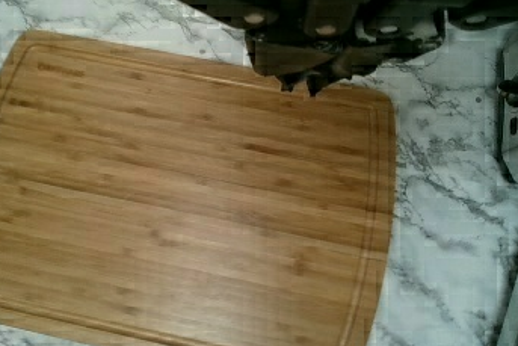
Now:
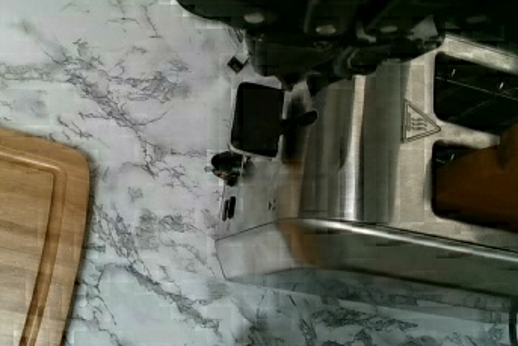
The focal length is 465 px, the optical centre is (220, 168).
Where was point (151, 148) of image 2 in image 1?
[430, 87]
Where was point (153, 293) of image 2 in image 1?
[448, 198]
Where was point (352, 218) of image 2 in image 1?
out of view
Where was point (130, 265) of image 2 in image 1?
[427, 177]
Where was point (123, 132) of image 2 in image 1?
[405, 76]
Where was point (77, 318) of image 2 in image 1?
[394, 215]
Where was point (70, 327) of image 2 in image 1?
[391, 222]
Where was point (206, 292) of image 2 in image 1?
[489, 196]
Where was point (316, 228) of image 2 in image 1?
out of view
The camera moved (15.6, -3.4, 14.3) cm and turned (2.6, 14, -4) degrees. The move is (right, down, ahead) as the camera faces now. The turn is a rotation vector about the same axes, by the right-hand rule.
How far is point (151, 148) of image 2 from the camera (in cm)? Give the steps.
Match in image 1: (430, 87)
Lens distortion: small
Without the rotation = (430, 87) rotated by (-2.6, -14, 4) degrees = (308, 124)
Disparity in x = 308 - 151 = 157 px
Pixels from centre = 308 - 220 = 88 px
Depth = (focal length * move right - pixels from centre * move ahead) / disparity = (465 * 15.6 - 88 * 14.3) / 157 = (7254 - 1258.4) / 157 = 5995.6 / 157 = 38.2 cm
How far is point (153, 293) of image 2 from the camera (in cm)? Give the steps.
Match in image 1: (448, 198)
Lens distortion: small
Without the rotation = (448, 198) rotated by (-2.6, -14, 4) degrees = (318, 227)
Disparity in x = 318 - 153 = 165 px
Pixels from centre = 318 - 220 = 98 px
Depth = (focal length * move right - pixels from centre * move ahead) / disparity = (465 * 15.6 - 98 * 14.3) / 165 = (7254 - 1401.4) / 165 = 5852.6 / 165 = 35.5 cm
